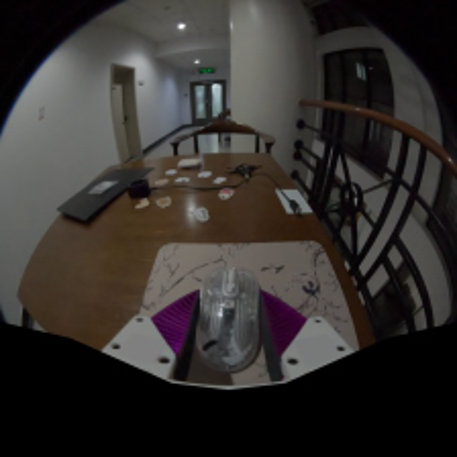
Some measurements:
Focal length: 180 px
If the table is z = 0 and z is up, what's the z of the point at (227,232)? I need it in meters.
0.000 metres.
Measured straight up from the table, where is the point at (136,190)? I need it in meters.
0.021 metres.
